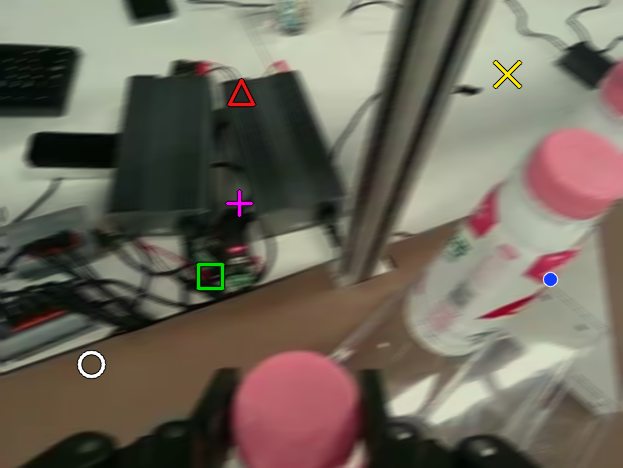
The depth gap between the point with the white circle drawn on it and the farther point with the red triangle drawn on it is 16.4 cm.
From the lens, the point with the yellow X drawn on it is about 82.0 cm away.
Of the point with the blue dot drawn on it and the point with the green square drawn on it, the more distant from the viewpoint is the point with the green square drawn on it.
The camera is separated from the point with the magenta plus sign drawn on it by 64.1 cm.
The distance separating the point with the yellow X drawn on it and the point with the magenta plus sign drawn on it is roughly 54.4 cm.
